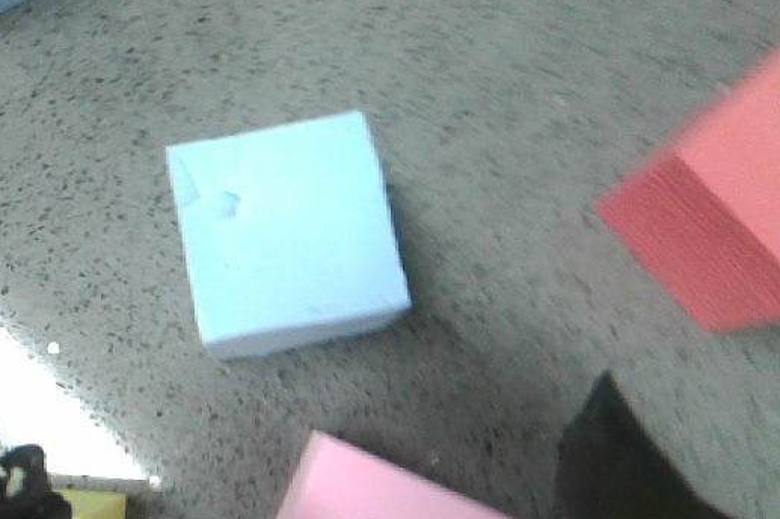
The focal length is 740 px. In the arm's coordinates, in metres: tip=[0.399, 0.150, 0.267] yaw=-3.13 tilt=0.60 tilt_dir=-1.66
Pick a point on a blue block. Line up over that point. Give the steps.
Blue block: pixel (282, 207)
Going straight down, the gripper lands at: (283, 482)
Offset right in the picture ≈ 0.000 m
Offset up in the picture ≈ 0.078 m
Picture right, in the arm's axes = (cos(yaw), sin(yaw)) = (cos(-3.13), sin(-3.13)) = (-1.000, -0.012)
Picture up, in the arm's axes = (-sin(yaw), cos(yaw)) = (0.012, -1.000)
Move = offset right * picture right + offset up * picture up = 0.000 * (-1.000, -0.012) + 0.078 * (0.012, -1.000) = (0.001, -0.078) m
Target = tip + move = (0.399, 0.150) + (0.001, -0.078) = (0.400, 0.072) m
Distance to move = sqrt(0.001^2 + (-0.078)^2) = 0.078 m
Lined up before the move (within 0.02 m)? 0.078 >= 0.02, so no
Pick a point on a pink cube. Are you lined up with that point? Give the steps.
Pink cube: pixel (697, 211)
Going straight down, the gripper lands at: (283, 482)
Offset right in the picture ≈ 0.130 m
Offset up in the picture ≈ 0.079 m
Picture right, in the arm's axes = (cos(yaw), sin(yaw)) = (cos(-3.13), sin(-3.13)) = (-1.000, -0.012)
Picture up, in the arm's axes = (-sin(yaw), cos(yaw)) = (0.012, -1.000)
Move = offset right * picture right + offset up * picture up = 0.130 * (-1.000, -0.012) + 0.079 * (0.012, -1.000) = (-0.129, -0.081) m
Target = tip + move = (0.399, 0.150) + (-0.129, -0.081) = (0.270, 0.069) m
Distance to move = sqrt((-0.129)^2 + (-0.081)^2) = 0.152 m
Lined up (within 0.02 m)? 0.152 >= 0.02, so no
